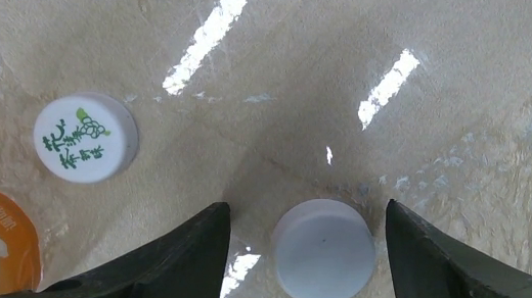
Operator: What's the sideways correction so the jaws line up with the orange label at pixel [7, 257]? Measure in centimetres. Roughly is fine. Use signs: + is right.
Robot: -9
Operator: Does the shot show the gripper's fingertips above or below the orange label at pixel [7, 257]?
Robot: above
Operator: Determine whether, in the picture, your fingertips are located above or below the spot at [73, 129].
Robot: below
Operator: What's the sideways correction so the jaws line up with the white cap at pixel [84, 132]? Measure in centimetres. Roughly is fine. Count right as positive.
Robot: -7
